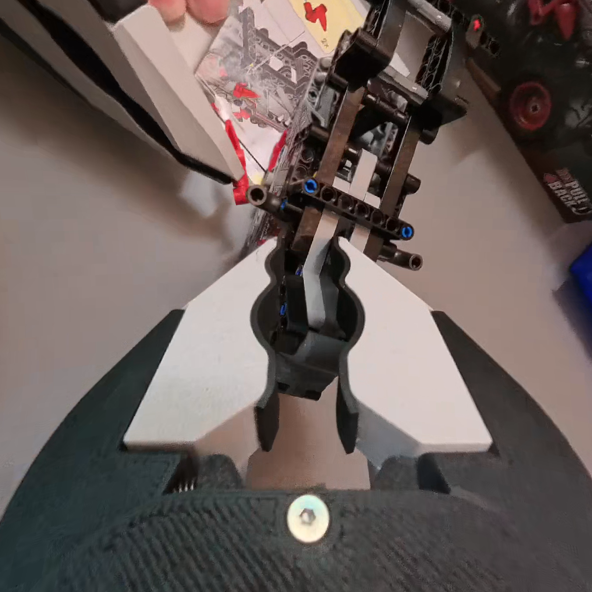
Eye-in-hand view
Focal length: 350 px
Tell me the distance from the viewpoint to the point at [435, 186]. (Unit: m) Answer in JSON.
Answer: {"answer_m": 0.241}
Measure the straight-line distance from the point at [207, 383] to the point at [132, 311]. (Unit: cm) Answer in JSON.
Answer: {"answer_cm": 13.7}
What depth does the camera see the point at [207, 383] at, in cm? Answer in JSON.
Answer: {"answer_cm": 7.6}
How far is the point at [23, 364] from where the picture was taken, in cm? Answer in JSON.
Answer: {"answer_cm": 18.3}
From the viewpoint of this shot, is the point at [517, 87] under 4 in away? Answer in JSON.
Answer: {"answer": false}
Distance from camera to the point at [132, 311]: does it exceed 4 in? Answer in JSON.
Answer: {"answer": true}
